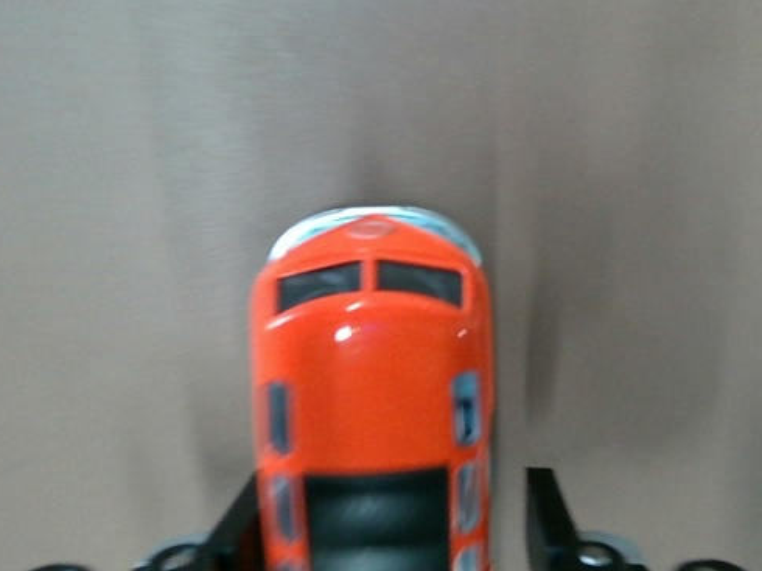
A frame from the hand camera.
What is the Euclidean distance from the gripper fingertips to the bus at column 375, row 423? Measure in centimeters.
about 6.1cm
